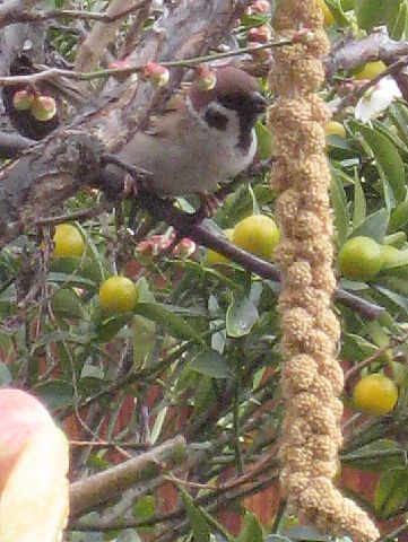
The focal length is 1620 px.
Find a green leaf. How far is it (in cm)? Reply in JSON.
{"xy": [385, 159], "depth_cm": 101.6}
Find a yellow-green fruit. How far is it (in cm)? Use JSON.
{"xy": [257, 235], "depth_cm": 97.7}
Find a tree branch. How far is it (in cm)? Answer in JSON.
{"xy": [237, 253], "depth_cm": 94.0}
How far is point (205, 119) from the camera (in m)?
1.321
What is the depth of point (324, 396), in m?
0.678
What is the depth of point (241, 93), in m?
1.266
